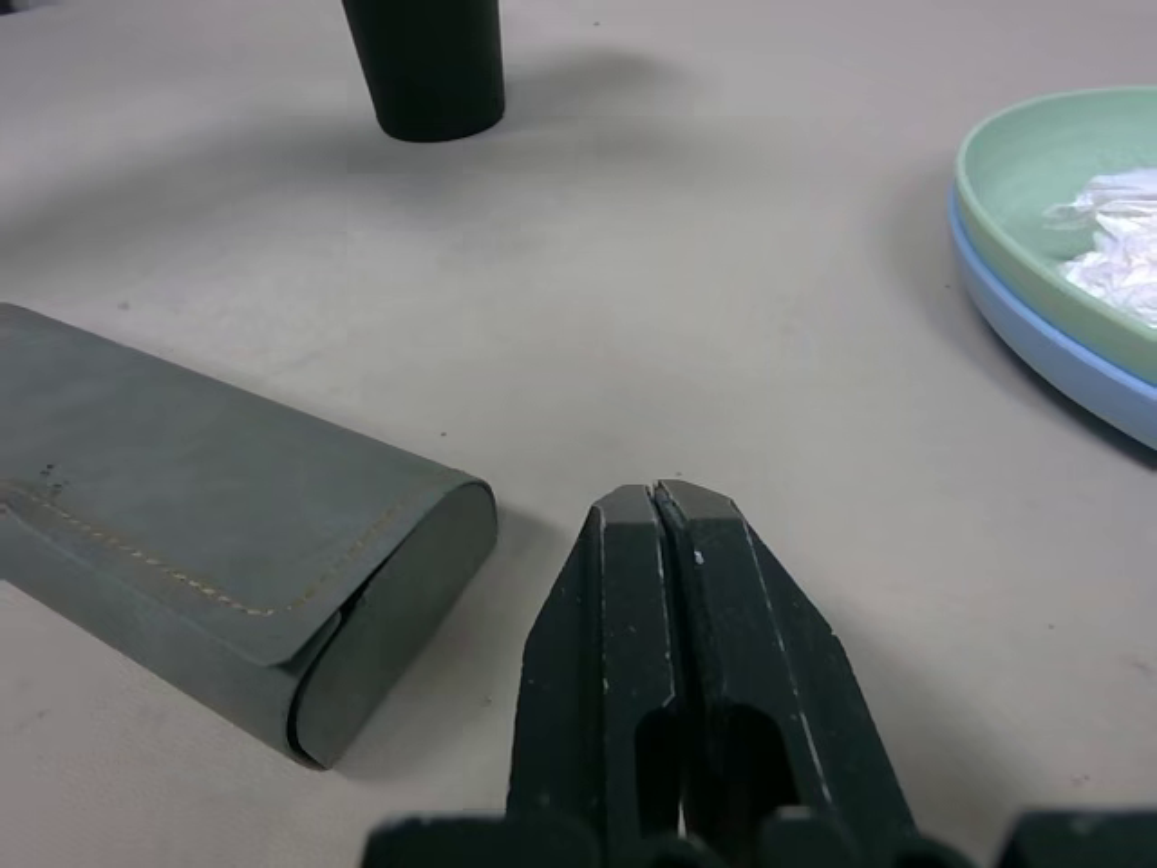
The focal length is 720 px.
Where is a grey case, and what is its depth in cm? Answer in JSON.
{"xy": [272, 556], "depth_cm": 10.7}
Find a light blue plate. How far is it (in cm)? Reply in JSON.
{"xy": [1107, 389], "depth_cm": 13.4}
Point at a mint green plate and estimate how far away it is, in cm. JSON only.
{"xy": [1031, 158], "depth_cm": 20.1}
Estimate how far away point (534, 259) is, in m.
0.217
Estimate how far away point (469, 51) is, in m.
0.270
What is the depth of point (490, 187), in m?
0.252
